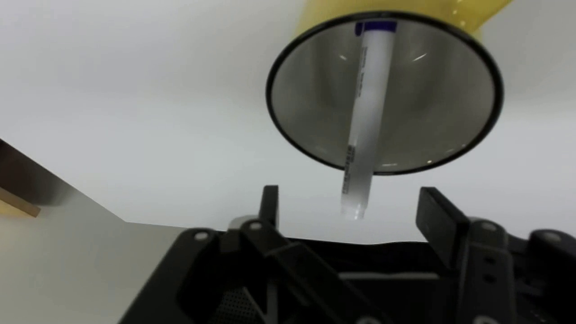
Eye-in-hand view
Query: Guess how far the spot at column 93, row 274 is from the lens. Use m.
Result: That's 0.928 metres.
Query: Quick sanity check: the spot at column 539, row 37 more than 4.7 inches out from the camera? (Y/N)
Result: Y
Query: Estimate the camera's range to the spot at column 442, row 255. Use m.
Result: I'd say 0.138 metres.
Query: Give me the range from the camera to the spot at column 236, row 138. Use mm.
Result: Somewhere near 336 millimetres.
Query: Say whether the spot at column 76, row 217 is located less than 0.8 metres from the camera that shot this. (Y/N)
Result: N
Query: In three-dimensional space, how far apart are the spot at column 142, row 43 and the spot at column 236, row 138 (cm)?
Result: Estimated: 12.1 centimetres.
